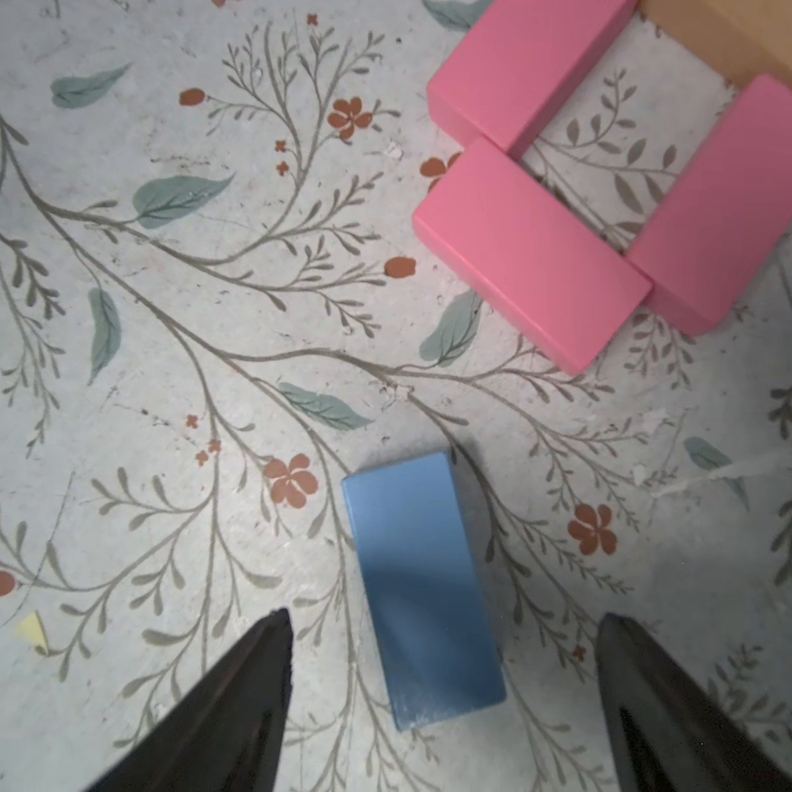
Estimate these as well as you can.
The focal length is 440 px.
If the robot kept only the right half of the image, would the tan block near (x=775, y=41) still be visible?
Answer: yes
If the blue block near (x=425, y=589) and the tan block near (x=775, y=41) were packed in a box in reverse order from how the photo shows them, which side would the blue block near (x=425, y=589) be on, right or left?
Answer: right
